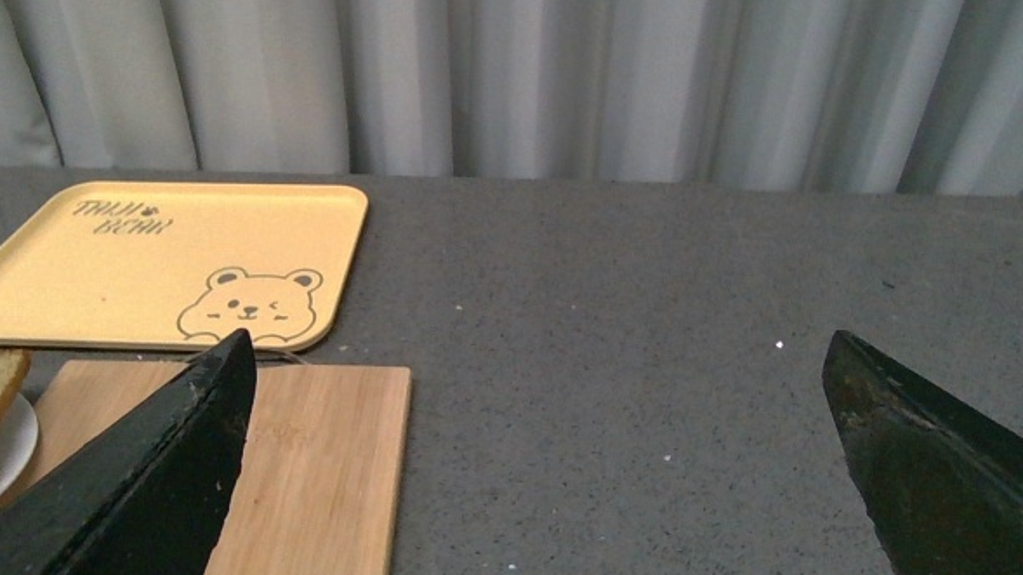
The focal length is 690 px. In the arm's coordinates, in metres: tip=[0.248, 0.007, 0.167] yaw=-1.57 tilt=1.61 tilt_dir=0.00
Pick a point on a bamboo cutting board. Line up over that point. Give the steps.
Bamboo cutting board: pixel (311, 518)
Going straight down, the gripper lands: below the image
Gap right in the image ≈ -0.099 m
Gap up in the image ≈ 0.165 m
Image right, in the arm's axes = (cos(yaw), sin(yaw)) = (cos(-1.57), sin(-1.57)) = (0.001, -1.000)
Image up, in the arm's axes = (-sin(yaw), cos(yaw)) = (1.000, 0.001)
Move = gap right * image right + gap up * image up = -0.099 * (0.001, -1.000) + 0.165 * (1.000, 0.001) = (0.165, 0.099) m
New position = tip + move = (0.248, 0.007) + (0.165, 0.099) = (0.413, 0.106) m
Distance to move = sqrt(0.165^2 + 0.099^2) = 0.192 m
Lined up already (within 0.02 m)? 0.192 >= 0.02, so no
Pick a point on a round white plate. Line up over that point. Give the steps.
Round white plate: pixel (18, 435)
Going straight down, the gripper lands: below the image
Gap right in the image ≈ -0.284 m
Gap up in the image ≈ 0.215 m
Image right, in the arm's axes = (cos(yaw), sin(yaw)) = (cos(-1.57), sin(-1.57)) = (0.001, -1.000)
Image up, in the arm's axes = (-sin(yaw), cos(yaw)) = (1.000, 0.001)
Move = gap right * image right + gap up * image up = -0.284 * (0.001, -1.000) + 0.215 * (1.000, 0.001) = (0.215, 0.284) m
New position = tip + move = (0.248, 0.007) + (0.215, 0.284) = (0.463, 0.291) m
Distance to move = sqrt(0.215^2 + 0.284^2) = 0.356 m
Lined up already (within 0.02 m)? 0.356 >= 0.02, so no
